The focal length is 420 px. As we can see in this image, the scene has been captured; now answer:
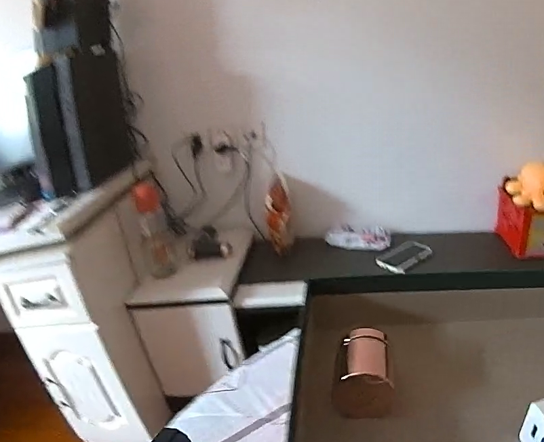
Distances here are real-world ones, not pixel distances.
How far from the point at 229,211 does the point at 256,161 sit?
0.186m

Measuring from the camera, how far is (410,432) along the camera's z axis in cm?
25.2

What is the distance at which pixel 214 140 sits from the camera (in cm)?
128.3

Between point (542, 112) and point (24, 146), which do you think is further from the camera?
point (24, 146)

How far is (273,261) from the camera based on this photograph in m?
1.222

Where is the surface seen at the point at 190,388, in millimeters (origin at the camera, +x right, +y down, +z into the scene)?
(-263, 487, 1180)

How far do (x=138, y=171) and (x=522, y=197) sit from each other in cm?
112.5

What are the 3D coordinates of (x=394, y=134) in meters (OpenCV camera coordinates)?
(0.353, -0.269, 1.204)

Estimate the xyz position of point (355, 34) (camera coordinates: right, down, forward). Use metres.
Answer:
(0.211, -0.550, 1.117)

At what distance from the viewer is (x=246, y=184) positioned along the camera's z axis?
131.8 centimetres

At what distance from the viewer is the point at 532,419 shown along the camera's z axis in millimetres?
209

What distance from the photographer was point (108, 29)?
1.091 m

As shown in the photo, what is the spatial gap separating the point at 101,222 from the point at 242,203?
1.584ft

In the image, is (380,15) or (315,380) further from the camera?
(380,15)

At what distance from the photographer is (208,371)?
1.141 metres

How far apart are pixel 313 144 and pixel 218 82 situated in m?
0.349

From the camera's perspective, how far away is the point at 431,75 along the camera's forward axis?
1124 millimetres

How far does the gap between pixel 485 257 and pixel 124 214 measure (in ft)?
3.355

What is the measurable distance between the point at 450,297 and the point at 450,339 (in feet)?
0.127

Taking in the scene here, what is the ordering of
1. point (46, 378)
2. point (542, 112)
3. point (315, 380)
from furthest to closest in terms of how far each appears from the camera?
point (542, 112) > point (46, 378) > point (315, 380)

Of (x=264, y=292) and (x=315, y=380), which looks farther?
(x=264, y=292)

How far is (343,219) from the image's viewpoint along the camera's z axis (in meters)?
1.324

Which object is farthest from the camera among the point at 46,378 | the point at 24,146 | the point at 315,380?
the point at 24,146
